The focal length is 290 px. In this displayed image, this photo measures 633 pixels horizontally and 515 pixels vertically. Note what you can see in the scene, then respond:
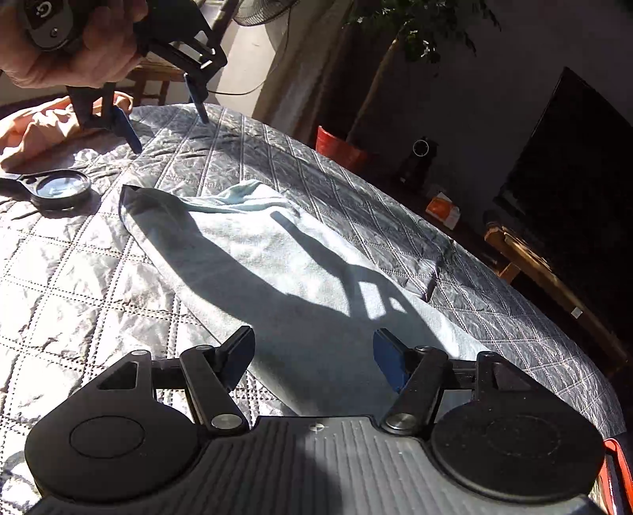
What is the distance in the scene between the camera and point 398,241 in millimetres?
408

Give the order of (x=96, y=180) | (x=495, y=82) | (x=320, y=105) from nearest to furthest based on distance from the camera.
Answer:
(x=96, y=180)
(x=495, y=82)
(x=320, y=105)

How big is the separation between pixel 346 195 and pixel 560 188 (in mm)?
883

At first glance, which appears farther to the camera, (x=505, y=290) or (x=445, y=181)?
(x=445, y=181)

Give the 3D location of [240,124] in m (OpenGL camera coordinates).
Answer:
(-0.160, 0.300, -0.563)

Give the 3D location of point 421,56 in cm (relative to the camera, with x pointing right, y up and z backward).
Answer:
(32.1, 64.2, -69.3)

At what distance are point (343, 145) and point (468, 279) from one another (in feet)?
2.426

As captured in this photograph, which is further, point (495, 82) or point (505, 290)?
point (495, 82)

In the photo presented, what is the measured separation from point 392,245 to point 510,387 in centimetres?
34.1

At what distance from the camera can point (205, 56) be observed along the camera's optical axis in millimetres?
175

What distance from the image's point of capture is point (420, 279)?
349 millimetres

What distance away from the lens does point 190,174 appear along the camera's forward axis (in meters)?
0.339

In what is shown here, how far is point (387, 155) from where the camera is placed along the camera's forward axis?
109.5cm

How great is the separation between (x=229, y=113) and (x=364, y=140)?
602 mm

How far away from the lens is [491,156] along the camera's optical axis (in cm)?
88.3

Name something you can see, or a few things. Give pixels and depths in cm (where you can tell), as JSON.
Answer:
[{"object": "pale blue cloth", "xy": [276, 261]}, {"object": "grey quilted cover", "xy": [79, 285], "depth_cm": 16.2}, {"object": "magnifying glass", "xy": [59, 188]}]

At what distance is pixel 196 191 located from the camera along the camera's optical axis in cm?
31.5

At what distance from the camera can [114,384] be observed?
2.51 inches
